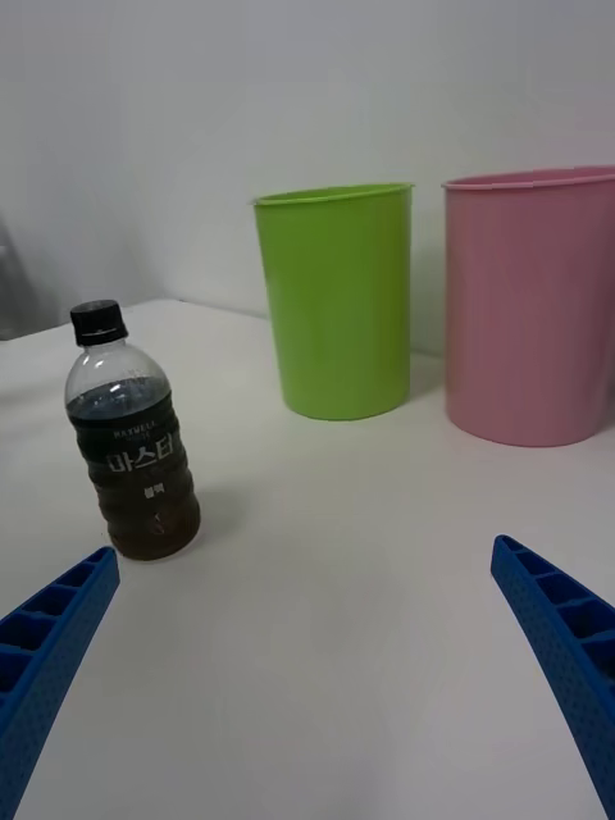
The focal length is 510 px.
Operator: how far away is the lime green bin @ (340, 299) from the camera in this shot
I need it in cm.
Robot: The lime green bin @ (340, 299) sits about 47.1 centimeters away.
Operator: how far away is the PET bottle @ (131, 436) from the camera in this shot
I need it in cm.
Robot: The PET bottle @ (131, 436) sits about 32.1 centimeters away.
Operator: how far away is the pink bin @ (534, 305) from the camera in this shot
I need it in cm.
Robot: The pink bin @ (534, 305) sits about 39.2 centimeters away.
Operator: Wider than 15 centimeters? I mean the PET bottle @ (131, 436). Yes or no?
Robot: No
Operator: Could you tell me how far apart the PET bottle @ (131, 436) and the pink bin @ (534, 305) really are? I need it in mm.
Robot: 315 millimeters or so.
